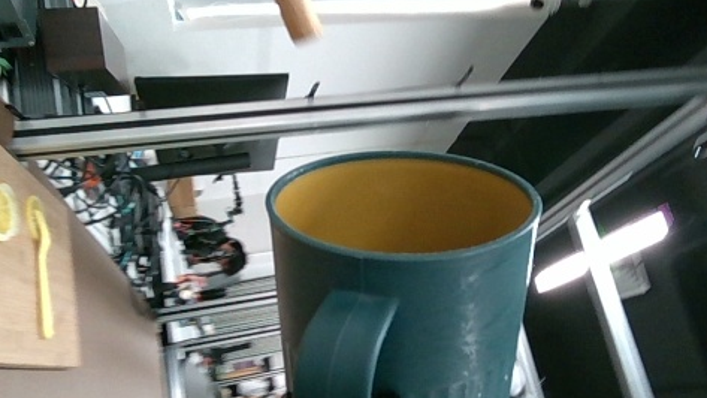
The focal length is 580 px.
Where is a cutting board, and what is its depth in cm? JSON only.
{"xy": [0, 334], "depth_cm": 56.7}
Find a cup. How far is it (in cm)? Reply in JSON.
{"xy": [381, 311], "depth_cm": 12.7}
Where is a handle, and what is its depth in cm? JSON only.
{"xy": [346, 332], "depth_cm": 12.3}
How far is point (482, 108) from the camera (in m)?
0.866
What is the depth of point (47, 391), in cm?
72.6
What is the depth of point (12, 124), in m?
0.690
